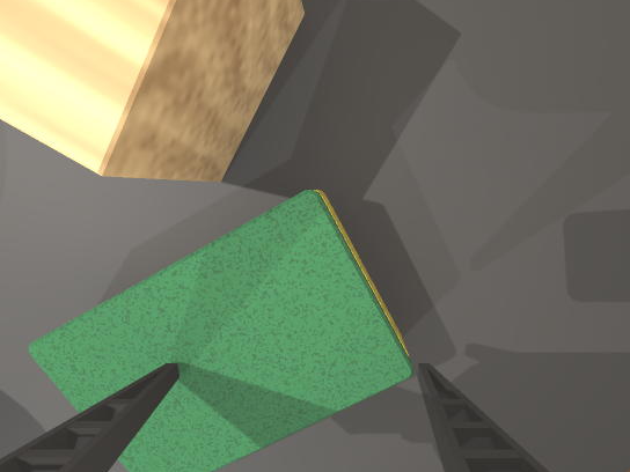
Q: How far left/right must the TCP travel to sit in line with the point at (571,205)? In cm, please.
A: 9.4 to the right
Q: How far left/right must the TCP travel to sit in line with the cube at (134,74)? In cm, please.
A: 1.9 to the left
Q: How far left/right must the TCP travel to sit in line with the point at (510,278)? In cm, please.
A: 7.5 to the right
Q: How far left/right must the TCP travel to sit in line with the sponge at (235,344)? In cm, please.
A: 1.9 to the left
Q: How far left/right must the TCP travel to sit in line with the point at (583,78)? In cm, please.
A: 9.1 to the right
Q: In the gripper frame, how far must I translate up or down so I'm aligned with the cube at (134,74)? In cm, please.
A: 7.3 up
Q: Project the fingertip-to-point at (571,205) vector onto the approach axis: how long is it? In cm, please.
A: 3.2
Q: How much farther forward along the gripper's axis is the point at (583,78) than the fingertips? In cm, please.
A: 3.4
